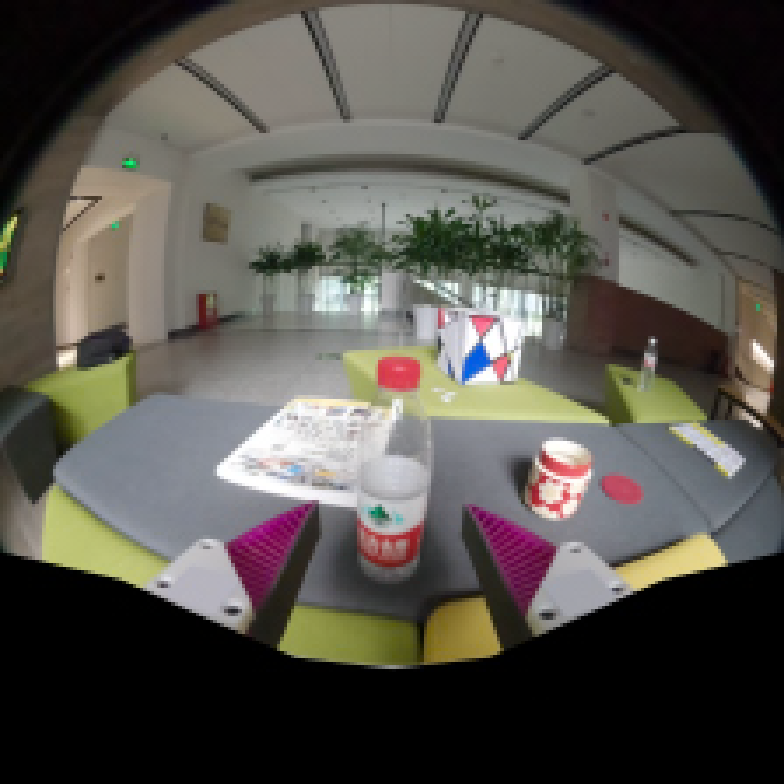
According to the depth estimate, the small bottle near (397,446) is 222 millimetres from the camera.
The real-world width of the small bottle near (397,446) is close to 55 millimetres.
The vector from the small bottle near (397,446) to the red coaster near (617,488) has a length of 451 millimetres.
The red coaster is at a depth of 406 millimetres.
